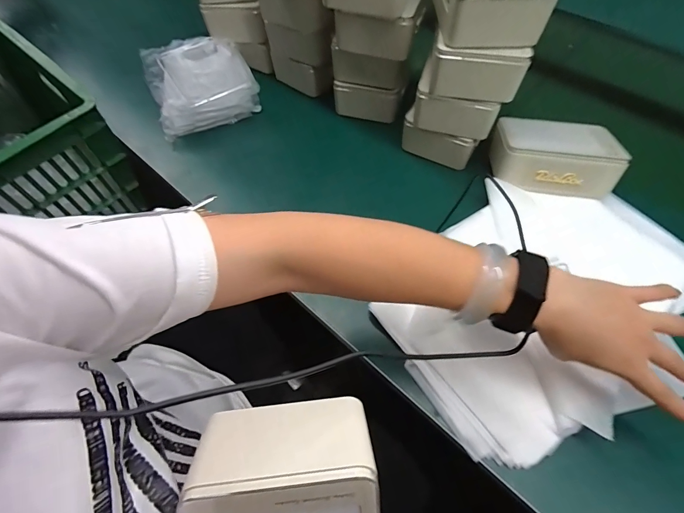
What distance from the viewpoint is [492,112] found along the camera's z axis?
436mm

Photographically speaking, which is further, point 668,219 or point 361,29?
point 668,219

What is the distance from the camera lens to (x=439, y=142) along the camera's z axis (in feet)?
1.645

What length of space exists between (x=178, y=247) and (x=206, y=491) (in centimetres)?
13.2

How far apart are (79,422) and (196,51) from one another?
0.602 m

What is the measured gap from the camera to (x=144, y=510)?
0.243 m

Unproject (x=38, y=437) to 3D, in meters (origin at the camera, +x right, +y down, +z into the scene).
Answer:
(-0.167, 0.099, 0.196)

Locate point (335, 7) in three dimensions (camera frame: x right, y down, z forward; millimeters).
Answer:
(-8, -303, 436)

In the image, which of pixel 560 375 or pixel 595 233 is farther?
pixel 595 233

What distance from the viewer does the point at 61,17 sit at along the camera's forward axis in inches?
33.32

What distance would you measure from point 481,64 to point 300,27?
0.977 feet

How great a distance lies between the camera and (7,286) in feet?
0.581

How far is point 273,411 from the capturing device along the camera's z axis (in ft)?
0.740

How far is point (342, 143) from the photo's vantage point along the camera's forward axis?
0.618 meters

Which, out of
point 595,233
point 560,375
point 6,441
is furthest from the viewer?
point 595,233

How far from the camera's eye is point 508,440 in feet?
1.115

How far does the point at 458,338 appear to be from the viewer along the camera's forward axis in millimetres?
376

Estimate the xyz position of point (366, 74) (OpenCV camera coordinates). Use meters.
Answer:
(0.035, -0.266, 0.521)

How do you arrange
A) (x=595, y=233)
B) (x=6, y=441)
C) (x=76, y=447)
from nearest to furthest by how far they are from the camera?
(x=6, y=441) → (x=76, y=447) → (x=595, y=233)

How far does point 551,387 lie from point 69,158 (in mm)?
702

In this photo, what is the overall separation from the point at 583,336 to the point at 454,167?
1.033 ft

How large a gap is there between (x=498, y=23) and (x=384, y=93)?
7.93 inches
